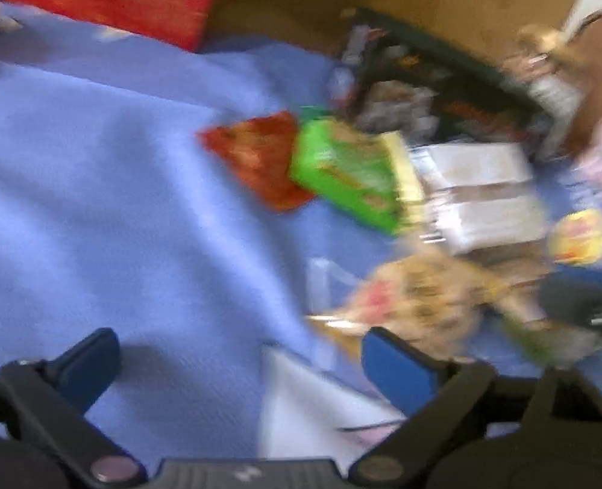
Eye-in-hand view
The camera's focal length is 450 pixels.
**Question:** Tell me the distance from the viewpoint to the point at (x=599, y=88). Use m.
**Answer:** Its depth is about 0.495 meters.

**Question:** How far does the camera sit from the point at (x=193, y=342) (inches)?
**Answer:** It's 6.4 inches away.

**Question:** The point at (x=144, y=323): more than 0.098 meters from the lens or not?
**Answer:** Yes.

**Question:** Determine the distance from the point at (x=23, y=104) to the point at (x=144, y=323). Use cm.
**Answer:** roughly 17.1 centimeters

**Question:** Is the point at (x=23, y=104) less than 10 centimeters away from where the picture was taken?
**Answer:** No.

